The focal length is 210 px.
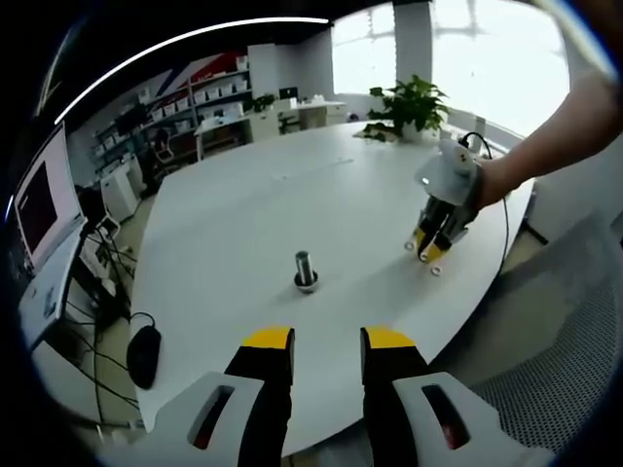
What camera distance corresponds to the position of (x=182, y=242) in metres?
0.41

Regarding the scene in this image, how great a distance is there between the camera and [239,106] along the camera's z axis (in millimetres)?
2455

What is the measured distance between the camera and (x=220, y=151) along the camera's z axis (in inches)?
138.31

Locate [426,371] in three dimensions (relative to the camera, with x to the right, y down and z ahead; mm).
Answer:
(41, 53, 61)

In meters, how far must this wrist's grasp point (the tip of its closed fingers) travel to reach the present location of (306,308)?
0.17

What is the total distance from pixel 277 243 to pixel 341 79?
4.24 m

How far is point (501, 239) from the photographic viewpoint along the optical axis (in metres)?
0.36

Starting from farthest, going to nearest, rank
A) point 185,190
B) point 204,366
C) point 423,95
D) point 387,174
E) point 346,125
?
point 346,125, point 423,95, point 185,190, point 387,174, point 204,366

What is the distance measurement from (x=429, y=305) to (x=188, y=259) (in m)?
0.46

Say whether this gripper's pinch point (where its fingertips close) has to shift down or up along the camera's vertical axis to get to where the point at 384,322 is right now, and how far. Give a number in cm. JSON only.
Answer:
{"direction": "down", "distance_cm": 6.6}

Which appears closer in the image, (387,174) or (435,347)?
(435,347)

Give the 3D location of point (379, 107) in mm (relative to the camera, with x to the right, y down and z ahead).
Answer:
(928, -2201, 2899)

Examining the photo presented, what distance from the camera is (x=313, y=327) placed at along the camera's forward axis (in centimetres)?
26.0

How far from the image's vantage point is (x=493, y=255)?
324 mm

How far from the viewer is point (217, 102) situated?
3565 mm

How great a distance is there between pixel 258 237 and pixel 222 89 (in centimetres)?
503.3

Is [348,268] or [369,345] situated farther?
[348,268]

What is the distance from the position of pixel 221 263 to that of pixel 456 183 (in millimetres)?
399

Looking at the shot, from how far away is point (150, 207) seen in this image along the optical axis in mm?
2372

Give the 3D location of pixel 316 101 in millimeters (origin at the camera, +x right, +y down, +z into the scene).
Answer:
(-122, -2214, 2832)

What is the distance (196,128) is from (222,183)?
4583mm

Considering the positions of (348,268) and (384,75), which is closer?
(348,268)

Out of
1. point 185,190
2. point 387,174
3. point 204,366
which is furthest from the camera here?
point 185,190

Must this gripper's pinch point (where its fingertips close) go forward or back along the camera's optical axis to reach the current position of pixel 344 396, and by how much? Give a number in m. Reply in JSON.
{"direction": "forward", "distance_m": 0.062}

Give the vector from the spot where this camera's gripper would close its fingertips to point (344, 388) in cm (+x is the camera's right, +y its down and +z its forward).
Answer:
(2.6, 12.7, 7.0)

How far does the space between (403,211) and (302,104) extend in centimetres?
311.3

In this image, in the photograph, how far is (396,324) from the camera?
9.97 inches
